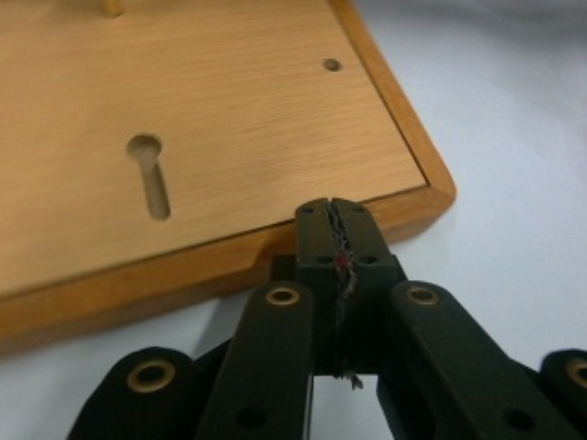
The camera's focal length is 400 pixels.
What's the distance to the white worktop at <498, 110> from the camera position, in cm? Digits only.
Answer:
16.6
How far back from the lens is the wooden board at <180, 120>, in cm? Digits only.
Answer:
13.2
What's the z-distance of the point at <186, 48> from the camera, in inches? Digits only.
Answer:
5.8
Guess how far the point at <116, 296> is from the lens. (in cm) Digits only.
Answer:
10.5
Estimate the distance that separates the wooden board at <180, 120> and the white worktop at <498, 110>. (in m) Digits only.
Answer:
0.128
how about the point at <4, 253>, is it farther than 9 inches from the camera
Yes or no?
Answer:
no
